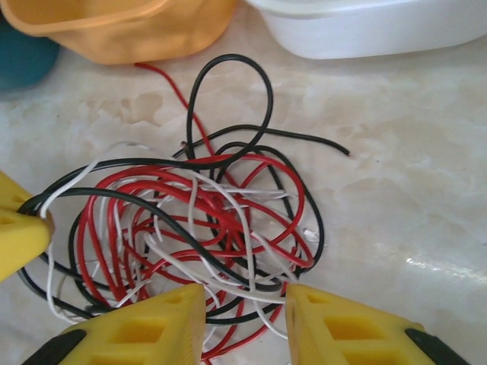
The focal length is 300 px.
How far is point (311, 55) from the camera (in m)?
0.182
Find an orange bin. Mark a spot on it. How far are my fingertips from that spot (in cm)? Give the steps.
Where the fingertips would meet: at (245, 298), depth ≈ 9.3 cm
Orange bin: at (112, 32), depth ≈ 17.9 cm
Forward = object depth − fingertip depth = 17.9 − 9.3 = 8.6 cm
Right of the fingertips ≈ -8.0 cm
Down from the fingertips ≈ -12.8 cm
Distance = √(forward² + right² + down²) = √(8.6² + (-8.0)² + (-12.8)²) = 17.4 cm
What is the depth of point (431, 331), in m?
0.155
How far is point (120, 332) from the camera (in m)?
0.066
